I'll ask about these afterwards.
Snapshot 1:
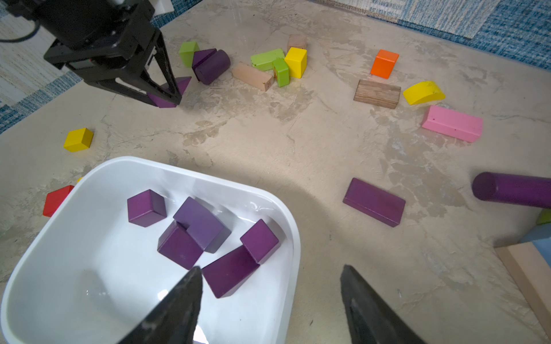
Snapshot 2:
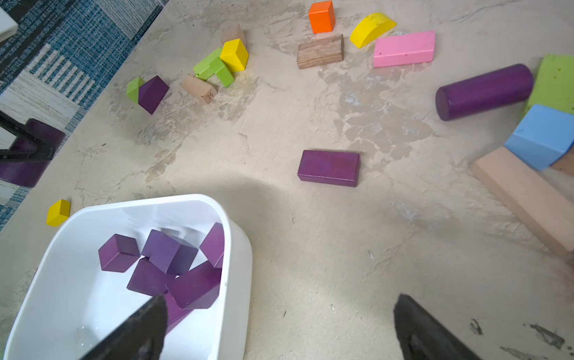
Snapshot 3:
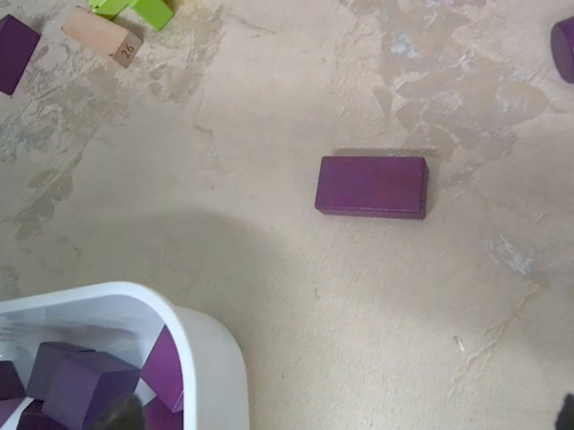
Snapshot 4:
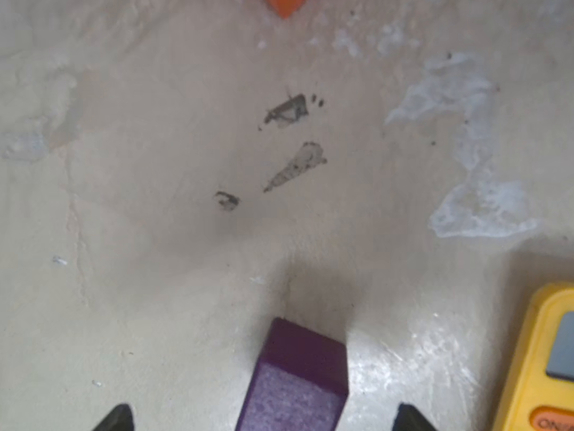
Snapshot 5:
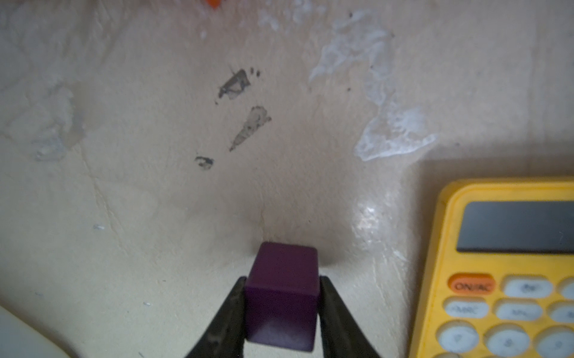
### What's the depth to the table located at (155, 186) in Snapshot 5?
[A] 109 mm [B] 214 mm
A

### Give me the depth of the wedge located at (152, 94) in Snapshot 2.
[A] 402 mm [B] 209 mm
A

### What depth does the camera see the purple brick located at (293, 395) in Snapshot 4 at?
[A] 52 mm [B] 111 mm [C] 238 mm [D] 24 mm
B

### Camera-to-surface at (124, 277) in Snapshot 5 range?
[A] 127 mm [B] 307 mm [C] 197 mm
A

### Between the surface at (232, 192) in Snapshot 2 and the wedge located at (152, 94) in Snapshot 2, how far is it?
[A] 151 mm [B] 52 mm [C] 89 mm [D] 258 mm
D

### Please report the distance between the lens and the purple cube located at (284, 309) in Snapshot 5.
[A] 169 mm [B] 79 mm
B

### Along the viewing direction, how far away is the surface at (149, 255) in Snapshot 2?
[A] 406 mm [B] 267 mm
B

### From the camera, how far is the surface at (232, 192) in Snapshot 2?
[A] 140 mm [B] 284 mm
B

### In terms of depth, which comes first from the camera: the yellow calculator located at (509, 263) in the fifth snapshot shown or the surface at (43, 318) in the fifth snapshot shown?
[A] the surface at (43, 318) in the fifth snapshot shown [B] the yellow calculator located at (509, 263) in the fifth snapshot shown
B

